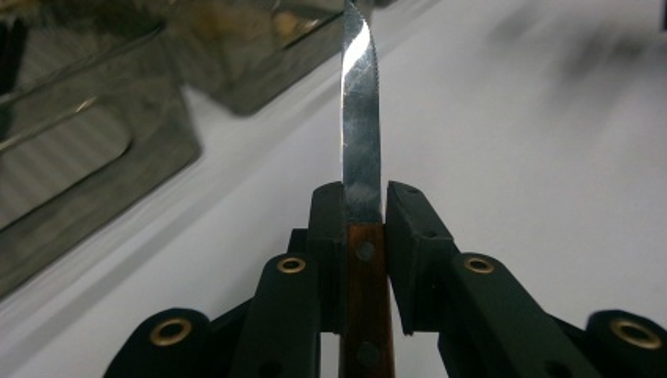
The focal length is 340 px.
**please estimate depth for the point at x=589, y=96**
around 25.1 cm

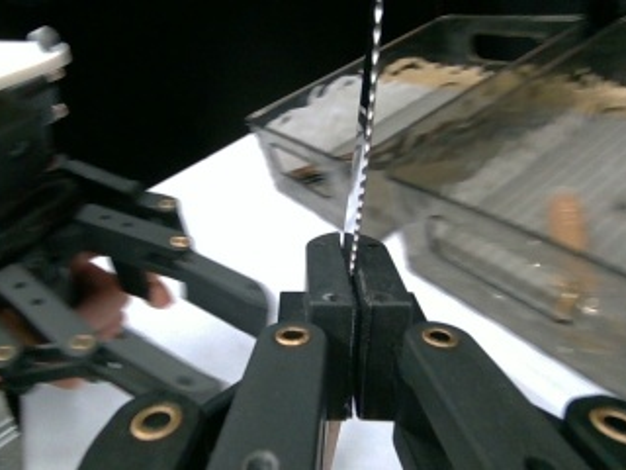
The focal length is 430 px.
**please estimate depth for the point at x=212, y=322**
around 30.7 cm

